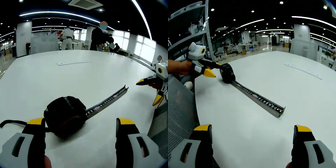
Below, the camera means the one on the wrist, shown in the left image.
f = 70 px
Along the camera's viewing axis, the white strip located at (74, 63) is 557 millimeters out.
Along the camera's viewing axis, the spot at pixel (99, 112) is 213 millimeters out.
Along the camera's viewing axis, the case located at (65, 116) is 106 millimeters out.
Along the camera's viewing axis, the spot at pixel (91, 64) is 587 millimeters out.
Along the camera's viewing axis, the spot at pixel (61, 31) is 5202 millimeters out.
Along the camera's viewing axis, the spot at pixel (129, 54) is 3697 millimeters out.
